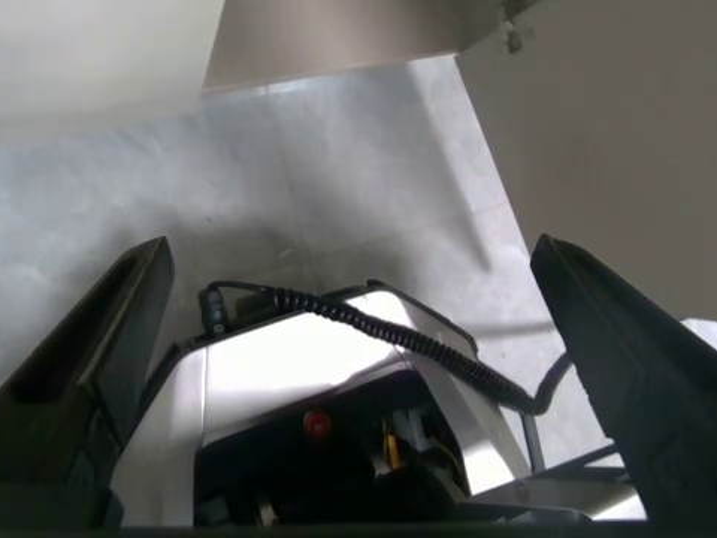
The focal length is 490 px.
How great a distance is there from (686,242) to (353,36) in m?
0.459

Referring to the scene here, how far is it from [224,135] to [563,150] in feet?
1.522

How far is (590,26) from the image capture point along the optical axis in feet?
1.743

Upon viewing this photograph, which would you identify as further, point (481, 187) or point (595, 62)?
point (481, 187)

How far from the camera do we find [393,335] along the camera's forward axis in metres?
0.535

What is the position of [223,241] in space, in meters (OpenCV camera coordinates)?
(-0.202, -0.041, 0.709)

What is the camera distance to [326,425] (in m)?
0.524

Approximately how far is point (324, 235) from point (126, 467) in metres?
0.434

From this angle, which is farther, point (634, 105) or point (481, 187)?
point (481, 187)

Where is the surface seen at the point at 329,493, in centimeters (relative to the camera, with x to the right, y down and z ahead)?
(-3.4, 25.5, 54.6)

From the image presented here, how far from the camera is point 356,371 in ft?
1.757

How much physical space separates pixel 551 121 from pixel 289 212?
38.2 centimetres

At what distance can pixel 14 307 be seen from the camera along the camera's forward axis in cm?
60.4

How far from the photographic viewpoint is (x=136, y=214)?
0.659 m

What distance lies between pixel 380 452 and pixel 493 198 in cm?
51.3

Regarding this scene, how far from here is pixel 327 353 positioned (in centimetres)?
52.0

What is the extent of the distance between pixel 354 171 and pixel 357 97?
11.8 cm

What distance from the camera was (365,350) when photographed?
535 millimetres

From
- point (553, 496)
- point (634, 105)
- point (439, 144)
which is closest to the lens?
point (553, 496)

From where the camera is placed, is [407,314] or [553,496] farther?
[407,314]

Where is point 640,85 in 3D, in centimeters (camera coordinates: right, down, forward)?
(28.5, -18.6, 51.6)

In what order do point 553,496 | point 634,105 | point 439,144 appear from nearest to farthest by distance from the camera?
1. point 553,496
2. point 634,105
3. point 439,144

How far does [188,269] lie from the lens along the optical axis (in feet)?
2.257
